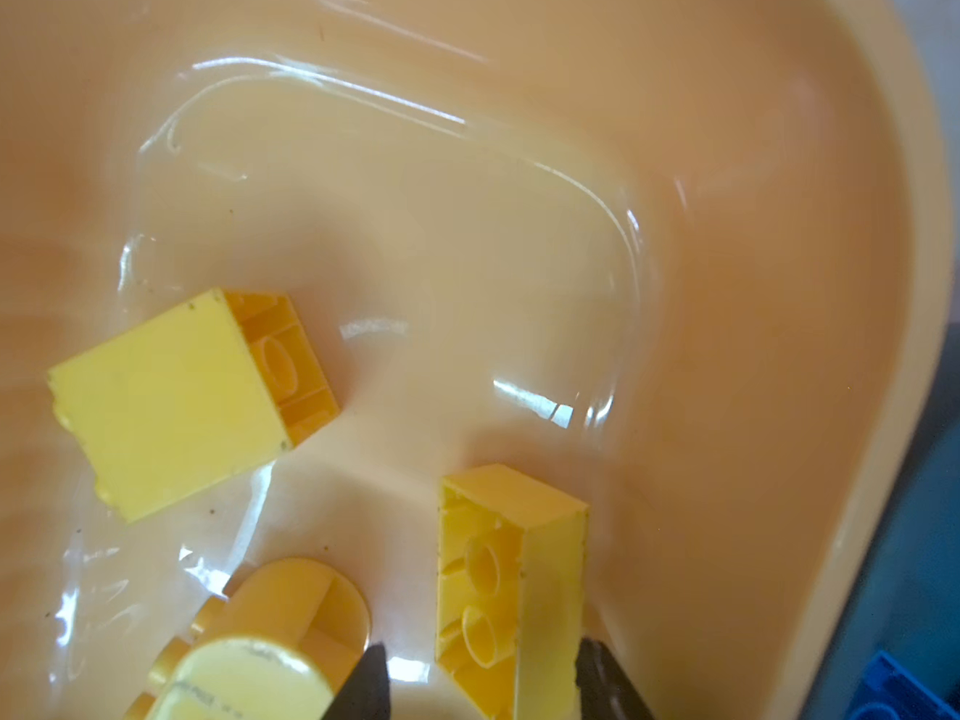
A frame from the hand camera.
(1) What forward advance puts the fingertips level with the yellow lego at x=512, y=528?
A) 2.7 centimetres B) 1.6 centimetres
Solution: B) 1.6 centimetres
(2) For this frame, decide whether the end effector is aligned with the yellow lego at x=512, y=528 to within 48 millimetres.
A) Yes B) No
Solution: A) Yes
